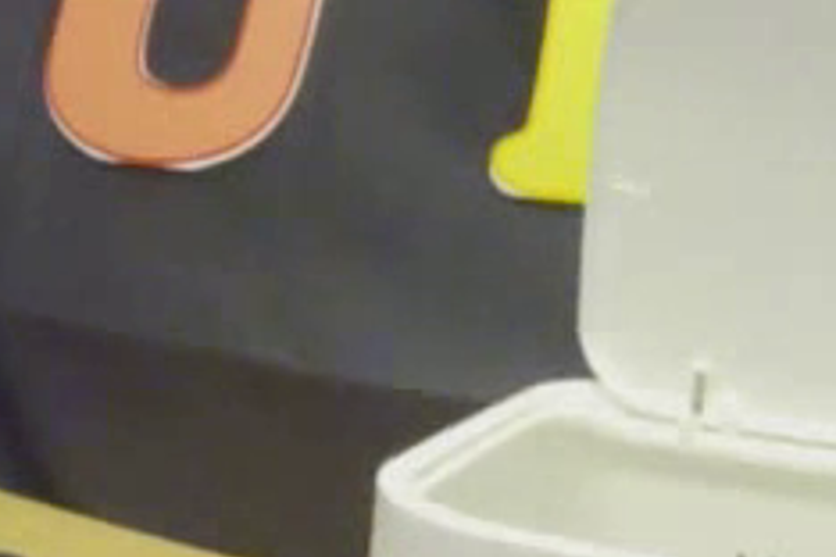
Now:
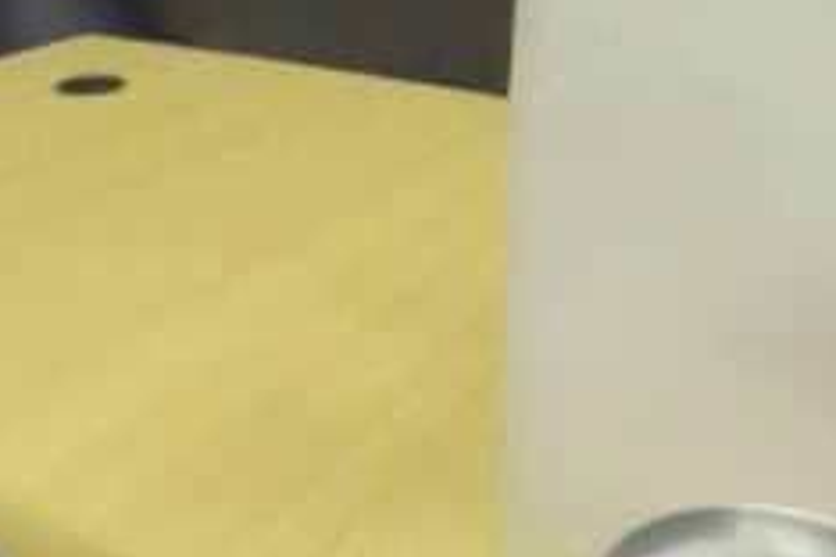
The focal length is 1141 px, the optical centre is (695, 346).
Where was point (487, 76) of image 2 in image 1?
out of view
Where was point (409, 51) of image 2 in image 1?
[287, 535]
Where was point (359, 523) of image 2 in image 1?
out of view
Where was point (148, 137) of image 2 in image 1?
out of view
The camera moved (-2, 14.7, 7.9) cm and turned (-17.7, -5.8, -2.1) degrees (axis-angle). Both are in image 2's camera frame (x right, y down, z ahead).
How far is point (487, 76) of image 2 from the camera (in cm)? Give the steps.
Match in image 1: out of view, so can't triangulate
Depth ≈ 84.4 cm
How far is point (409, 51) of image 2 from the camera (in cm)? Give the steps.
Match in image 1: (287, 535)
Lens distortion: too large to triangulate
Depth ≈ 85.4 cm
